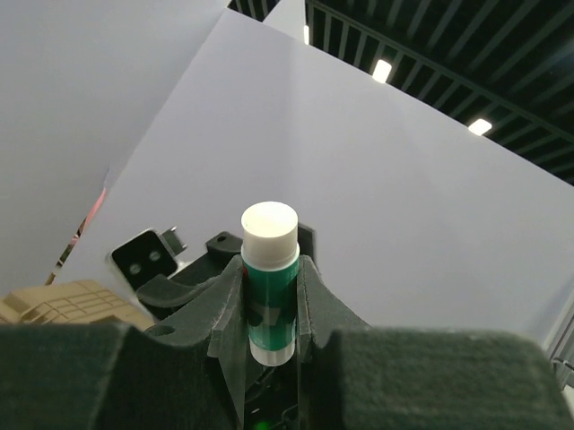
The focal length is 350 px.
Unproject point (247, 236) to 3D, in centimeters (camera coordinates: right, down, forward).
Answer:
(-1.3, 0.5, 11.0)

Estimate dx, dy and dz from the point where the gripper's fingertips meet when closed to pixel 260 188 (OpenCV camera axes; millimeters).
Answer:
(-61, -89, 659)

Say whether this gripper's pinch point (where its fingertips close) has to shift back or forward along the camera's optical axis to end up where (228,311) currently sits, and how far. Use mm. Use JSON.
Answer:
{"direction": "back", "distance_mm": 61}

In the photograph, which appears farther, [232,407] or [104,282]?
[104,282]

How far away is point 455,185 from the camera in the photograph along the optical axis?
2.504 feet

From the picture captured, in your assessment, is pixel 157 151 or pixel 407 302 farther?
pixel 157 151

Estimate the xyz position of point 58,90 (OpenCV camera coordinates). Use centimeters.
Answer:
(-39.6, -22.1, 59.4)

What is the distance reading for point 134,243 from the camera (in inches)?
10.90

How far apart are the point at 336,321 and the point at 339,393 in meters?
0.05

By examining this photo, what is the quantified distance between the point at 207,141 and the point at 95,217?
333 millimetres

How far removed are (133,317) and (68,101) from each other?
1.408ft

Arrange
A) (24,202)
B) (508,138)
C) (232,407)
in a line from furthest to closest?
(508,138)
(24,202)
(232,407)

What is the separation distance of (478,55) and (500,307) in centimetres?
205.4

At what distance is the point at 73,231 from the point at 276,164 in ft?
1.68

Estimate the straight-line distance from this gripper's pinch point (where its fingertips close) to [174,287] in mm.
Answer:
110

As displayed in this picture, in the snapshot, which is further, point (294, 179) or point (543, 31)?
point (543, 31)

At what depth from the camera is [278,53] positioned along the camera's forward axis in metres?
0.83

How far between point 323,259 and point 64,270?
0.63 meters

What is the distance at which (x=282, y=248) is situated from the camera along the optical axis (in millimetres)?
110

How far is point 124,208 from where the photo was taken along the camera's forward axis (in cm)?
84.4

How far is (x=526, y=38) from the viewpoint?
1.92m

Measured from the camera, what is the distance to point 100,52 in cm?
62.6

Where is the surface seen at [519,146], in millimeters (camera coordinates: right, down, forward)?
(1816, -577, 2751)

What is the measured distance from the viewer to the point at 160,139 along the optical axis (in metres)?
0.85

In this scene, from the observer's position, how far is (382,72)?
2.89 m

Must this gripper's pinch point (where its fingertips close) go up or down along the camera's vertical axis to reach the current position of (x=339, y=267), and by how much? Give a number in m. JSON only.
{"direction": "down", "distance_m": 0.087}

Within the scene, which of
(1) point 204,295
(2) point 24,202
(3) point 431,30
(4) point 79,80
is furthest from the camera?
(3) point 431,30
